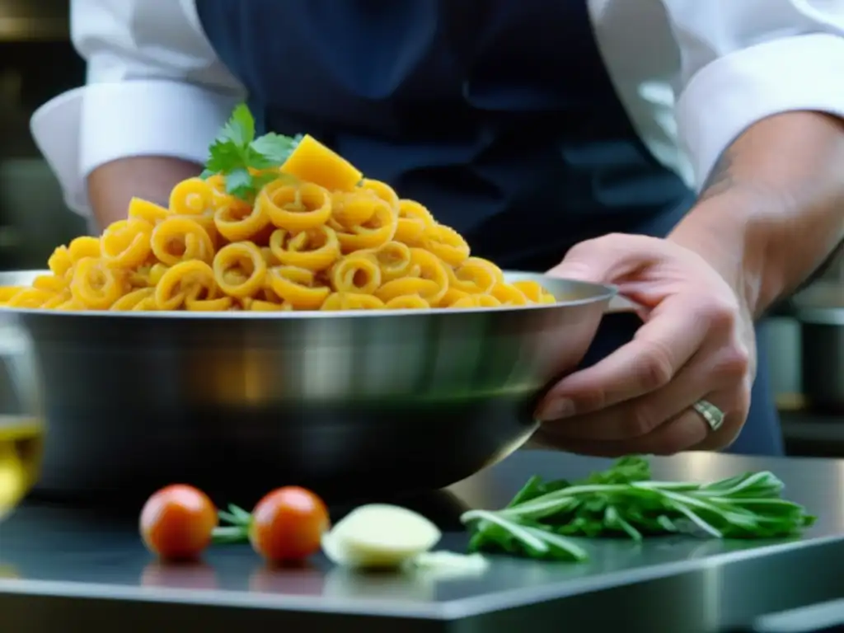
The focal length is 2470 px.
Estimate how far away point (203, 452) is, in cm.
92.8
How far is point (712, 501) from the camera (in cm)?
93.2
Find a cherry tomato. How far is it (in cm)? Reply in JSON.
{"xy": [288, 525], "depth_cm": 87.0}
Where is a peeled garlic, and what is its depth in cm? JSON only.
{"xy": [379, 536], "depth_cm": 85.6}
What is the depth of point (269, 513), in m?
0.869
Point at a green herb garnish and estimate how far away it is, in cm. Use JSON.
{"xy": [633, 513], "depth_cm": 92.9}
